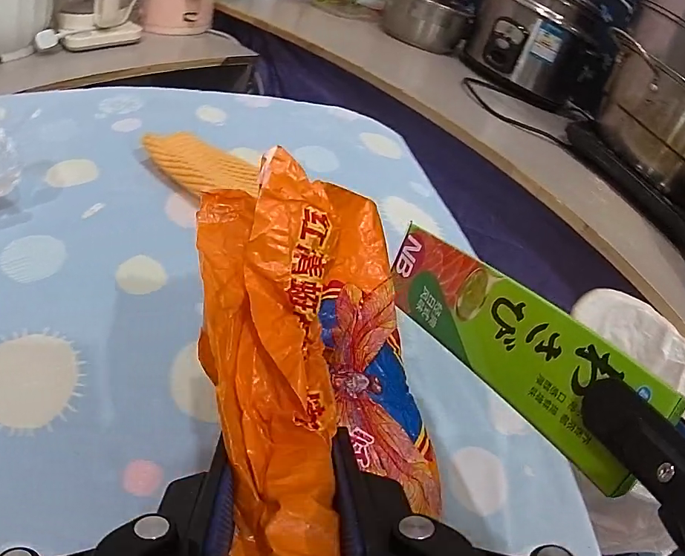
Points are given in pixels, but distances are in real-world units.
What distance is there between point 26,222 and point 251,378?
27.8 cm

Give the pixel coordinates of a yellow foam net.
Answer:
(193, 167)

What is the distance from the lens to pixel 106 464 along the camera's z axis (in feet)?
0.624

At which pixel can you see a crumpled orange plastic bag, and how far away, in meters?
(304, 360), 0.114 meters

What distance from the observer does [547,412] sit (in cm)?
14.6

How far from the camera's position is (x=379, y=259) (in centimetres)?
16.6

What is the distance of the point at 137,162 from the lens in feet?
1.181

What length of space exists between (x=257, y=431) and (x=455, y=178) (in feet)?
2.077

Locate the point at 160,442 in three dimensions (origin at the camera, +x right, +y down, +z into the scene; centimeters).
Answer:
(-9.2, 8.3, 20.9)

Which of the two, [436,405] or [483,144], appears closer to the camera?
[436,405]

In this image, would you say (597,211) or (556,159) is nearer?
(597,211)

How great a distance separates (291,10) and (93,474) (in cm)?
93.0

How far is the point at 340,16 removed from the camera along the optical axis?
87.9 centimetres

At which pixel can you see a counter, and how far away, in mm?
(431,63), 777 mm

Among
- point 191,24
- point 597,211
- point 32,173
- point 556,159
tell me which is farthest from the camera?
point 191,24

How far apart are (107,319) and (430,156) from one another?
56.0cm

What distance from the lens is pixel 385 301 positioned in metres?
0.160

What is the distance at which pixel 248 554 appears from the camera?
9.0cm

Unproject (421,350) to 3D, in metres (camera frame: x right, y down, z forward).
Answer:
(0.056, 0.050, 0.313)

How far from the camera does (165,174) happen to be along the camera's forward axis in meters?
0.359
